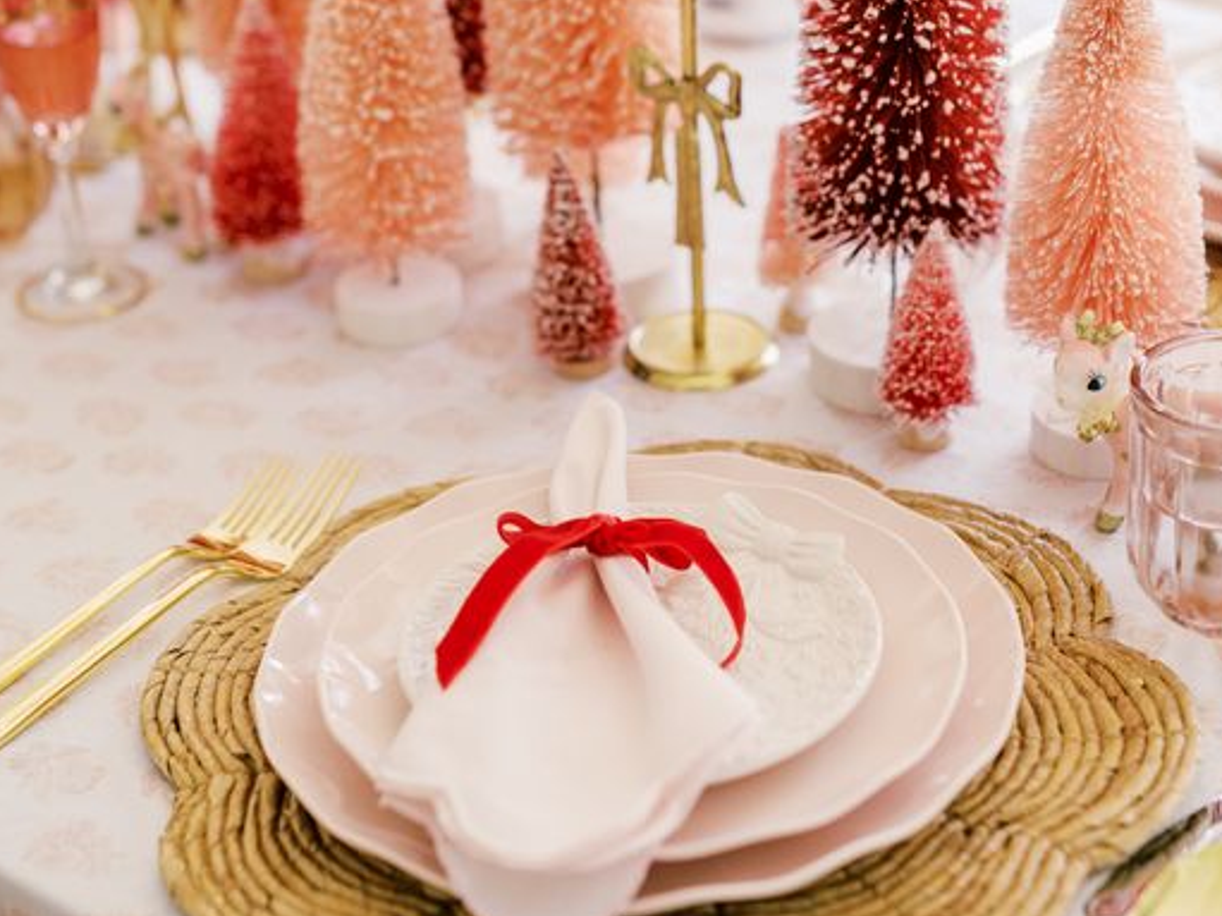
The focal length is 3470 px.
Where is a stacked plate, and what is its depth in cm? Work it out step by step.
Pixel: (809, 661)
Endpoints: (257, 711), (1017, 661)
Apparent span = √((1017 - 257)² + (711 - 661)²) = 762 px
Physical span ≈ 28.7 cm
Distance from the camera = focal length · physical span / apparent span = 3470 · 28.7 / 762 = 130.7 cm
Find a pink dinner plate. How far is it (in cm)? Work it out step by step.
Pixel: (728, 862)
Endpoints: (261, 704), (1015, 697)
Apparent span = √((1015 - 261)² + (704 - 697)²) = 754 px
Physical span ≈ 28.0 cm
Distance from the camera = focal length · physical span / apparent span = 3470 · 28.0 / 754 = 128.9 cm
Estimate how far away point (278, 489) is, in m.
1.481
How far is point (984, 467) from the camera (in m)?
1.473
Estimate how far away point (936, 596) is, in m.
1.339
